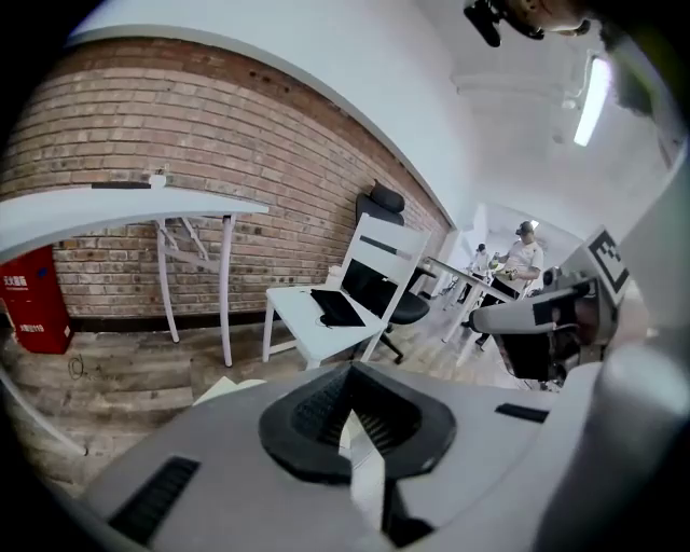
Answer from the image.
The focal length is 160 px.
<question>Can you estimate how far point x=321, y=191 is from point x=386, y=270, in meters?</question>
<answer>roughly 0.623 m</answer>
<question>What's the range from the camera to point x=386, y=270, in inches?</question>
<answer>Roughly 27.7 in from the viewpoint.</answer>
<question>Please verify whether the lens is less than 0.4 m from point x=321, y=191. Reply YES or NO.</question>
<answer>NO</answer>
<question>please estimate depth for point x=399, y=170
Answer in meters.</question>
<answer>1.210 m from the camera.</answer>
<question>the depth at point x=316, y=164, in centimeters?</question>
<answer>Close to 80.2 cm.</answer>
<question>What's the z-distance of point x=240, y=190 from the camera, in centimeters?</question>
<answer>The depth is 63.7 cm.</answer>
